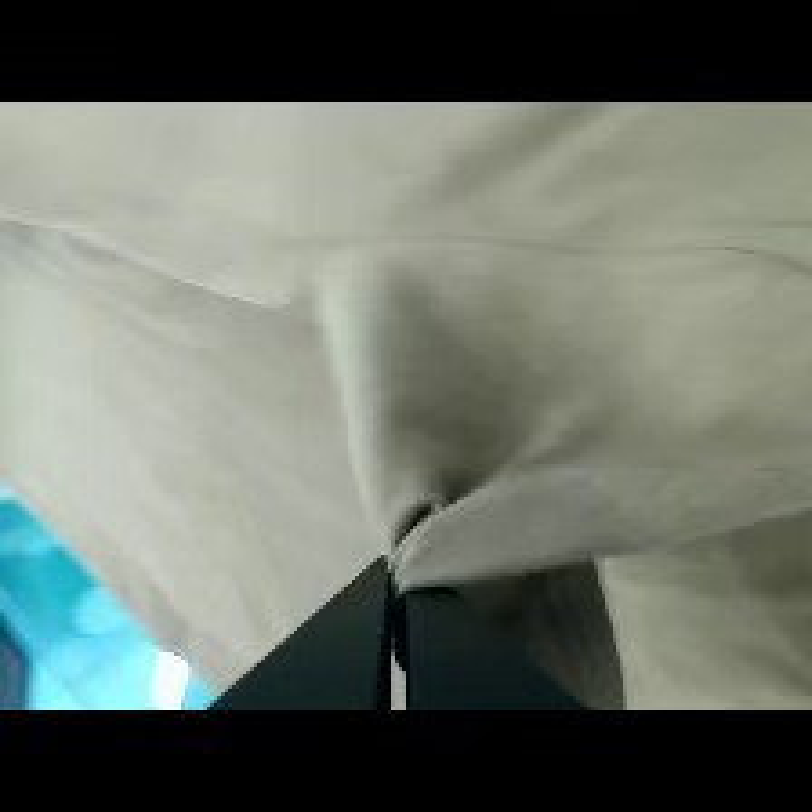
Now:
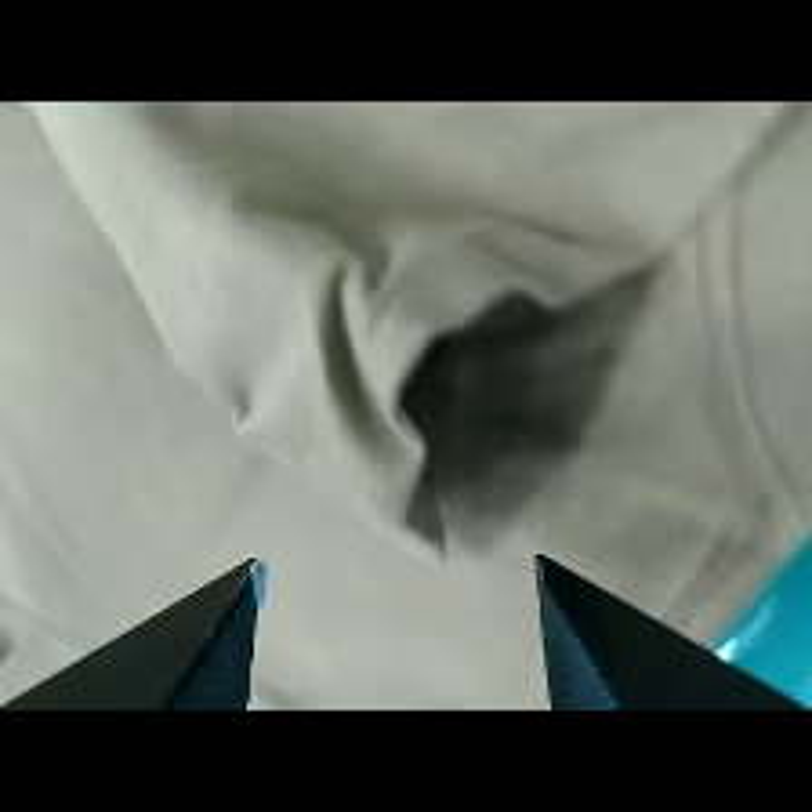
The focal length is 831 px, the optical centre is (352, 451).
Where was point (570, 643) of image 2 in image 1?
on the gripper
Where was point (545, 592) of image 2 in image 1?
on the gripper
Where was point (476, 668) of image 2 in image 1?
out of view
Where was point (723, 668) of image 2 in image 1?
on the gripper
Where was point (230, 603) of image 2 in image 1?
on the gripper
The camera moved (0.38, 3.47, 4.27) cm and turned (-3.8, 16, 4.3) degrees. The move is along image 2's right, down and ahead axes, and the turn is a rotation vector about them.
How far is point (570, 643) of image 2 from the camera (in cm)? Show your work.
Match in image 1: it moves with the camera, so can't triangulate
Depth by eye: about 13.9 cm
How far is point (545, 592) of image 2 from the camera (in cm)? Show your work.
Match in image 1: it moves with the camera, so can't triangulate
Depth by eye: about 15.2 cm
